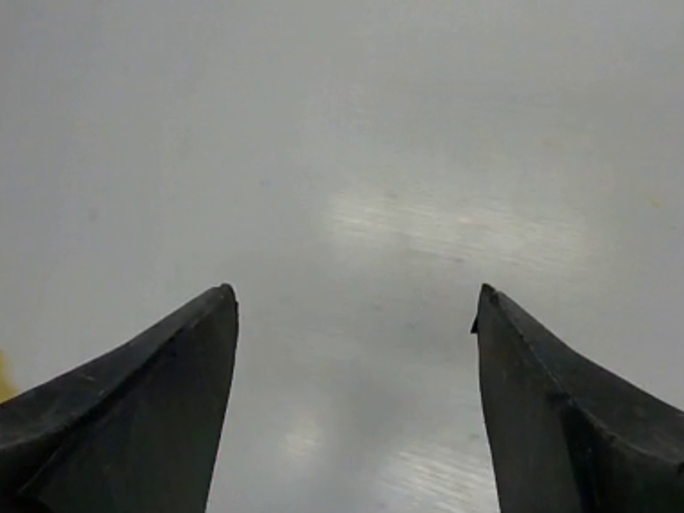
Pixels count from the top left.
Distance of pixel [153, 90] from the lens (centimeters)?
59.7
Distance of pixel [191, 492] from the lens (centimeters)?
12.1
Distance of pixel [160, 214] from the lens (centimeters)?
58.0
